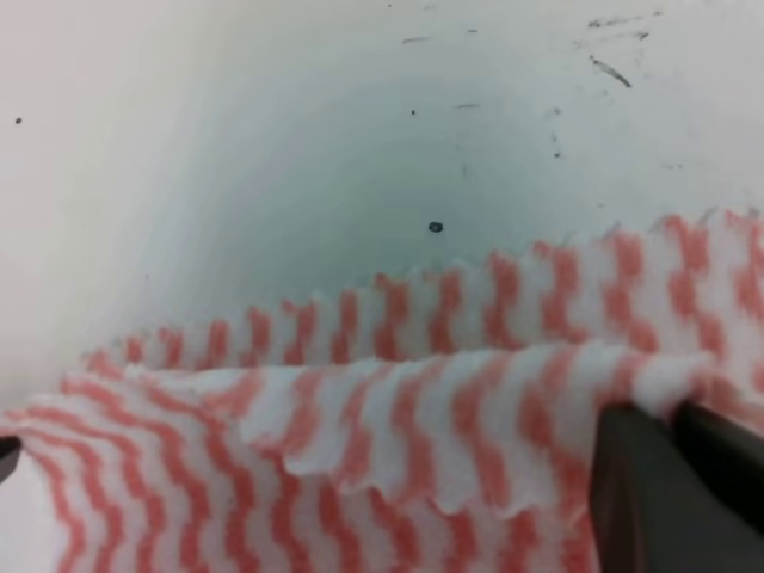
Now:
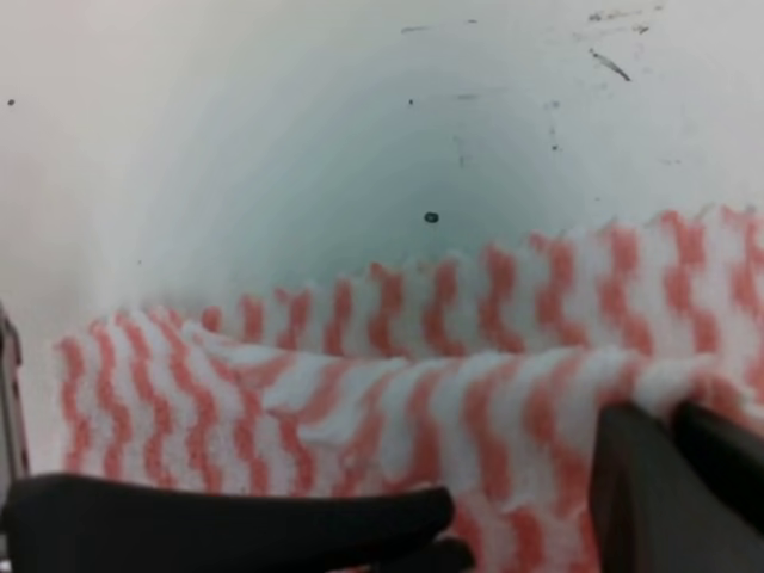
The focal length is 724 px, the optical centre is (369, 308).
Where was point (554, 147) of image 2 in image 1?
[556, 154]
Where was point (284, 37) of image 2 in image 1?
[286, 50]
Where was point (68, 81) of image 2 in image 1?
[73, 98]
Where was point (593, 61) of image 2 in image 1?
[594, 68]
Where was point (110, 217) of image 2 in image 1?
[117, 232]
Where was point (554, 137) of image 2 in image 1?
[556, 145]
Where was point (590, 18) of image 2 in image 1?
[589, 25]
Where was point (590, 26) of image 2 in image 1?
[589, 33]
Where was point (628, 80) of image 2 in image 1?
[629, 86]
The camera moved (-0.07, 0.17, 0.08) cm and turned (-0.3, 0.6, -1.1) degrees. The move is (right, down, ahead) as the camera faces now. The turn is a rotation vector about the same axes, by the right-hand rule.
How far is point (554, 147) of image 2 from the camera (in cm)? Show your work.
Match in image 1: (556, 154)
Lens distortion: small
Corrected for the turn = (556, 154) rotated by (0.3, -0.6, 1.1) degrees = (551, 154)
Parallax in y = 154 - 147 = 7 px, too small to triangulate
Depth by eye ≈ 19.1 cm
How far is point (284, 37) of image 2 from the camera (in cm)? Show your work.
Match in image 1: (286, 50)
Lens distortion: small
Corrected for the turn = (286, 50) rotated by (0.3, -0.6, 1.1) degrees = (283, 44)
Parallax in y = 44 - 37 = 7 px, too small to triangulate
Depth by eye ≈ 22.0 cm
